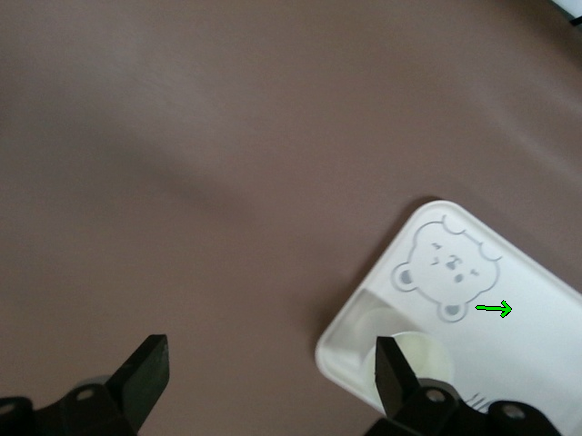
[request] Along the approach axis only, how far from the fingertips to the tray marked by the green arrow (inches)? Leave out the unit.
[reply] 8.0
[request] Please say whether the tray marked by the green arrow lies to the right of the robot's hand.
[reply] yep
